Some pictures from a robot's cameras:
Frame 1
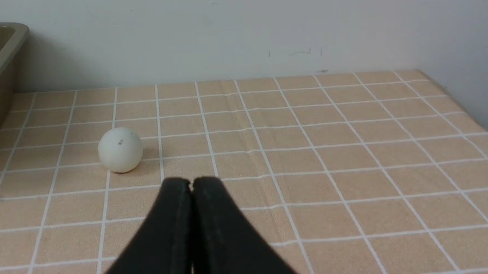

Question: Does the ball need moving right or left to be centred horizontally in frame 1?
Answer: right

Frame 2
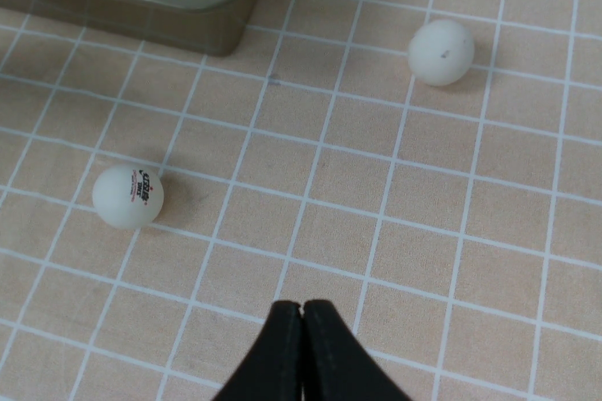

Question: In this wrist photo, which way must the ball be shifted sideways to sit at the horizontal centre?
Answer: left

